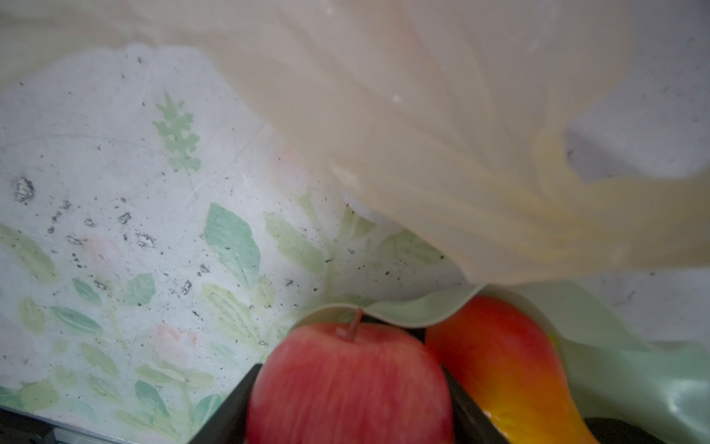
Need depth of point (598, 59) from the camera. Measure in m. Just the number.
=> 0.105
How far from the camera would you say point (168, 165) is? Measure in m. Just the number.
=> 0.134
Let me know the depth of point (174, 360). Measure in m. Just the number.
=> 0.199
